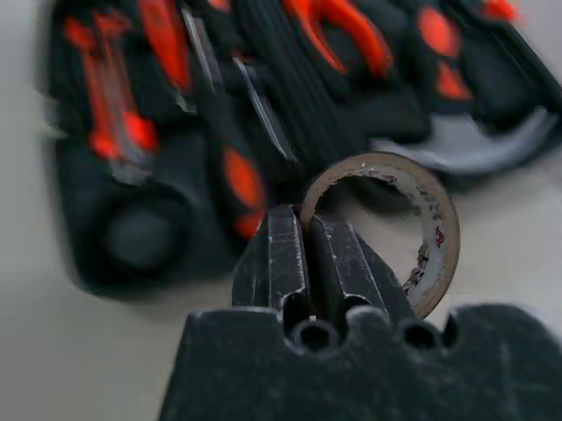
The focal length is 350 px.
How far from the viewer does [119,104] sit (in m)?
0.200

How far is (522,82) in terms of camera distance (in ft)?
0.686

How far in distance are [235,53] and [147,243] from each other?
0.132 meters

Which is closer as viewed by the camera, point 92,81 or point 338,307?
point 338,307

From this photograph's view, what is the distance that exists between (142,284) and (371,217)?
0.124 m

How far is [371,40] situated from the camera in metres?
0.222

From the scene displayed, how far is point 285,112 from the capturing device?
203mm

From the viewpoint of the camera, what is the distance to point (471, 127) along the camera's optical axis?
0.194 m

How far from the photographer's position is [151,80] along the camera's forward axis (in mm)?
214

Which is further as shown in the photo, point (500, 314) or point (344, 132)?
point (344, 132)

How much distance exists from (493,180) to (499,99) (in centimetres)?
4.7

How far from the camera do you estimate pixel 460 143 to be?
19.0 centimetres

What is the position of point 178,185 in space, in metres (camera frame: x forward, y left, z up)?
(0.181, 0.052, 0.011)

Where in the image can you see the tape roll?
(413, 231)

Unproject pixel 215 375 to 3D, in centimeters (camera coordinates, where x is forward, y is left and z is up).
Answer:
(5.1, 0.9, -2.5)

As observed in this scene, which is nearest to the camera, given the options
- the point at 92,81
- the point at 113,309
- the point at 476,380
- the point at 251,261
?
the point at 476,380

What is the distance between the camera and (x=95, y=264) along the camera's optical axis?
0.159 m

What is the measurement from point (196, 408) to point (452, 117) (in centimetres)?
20.2
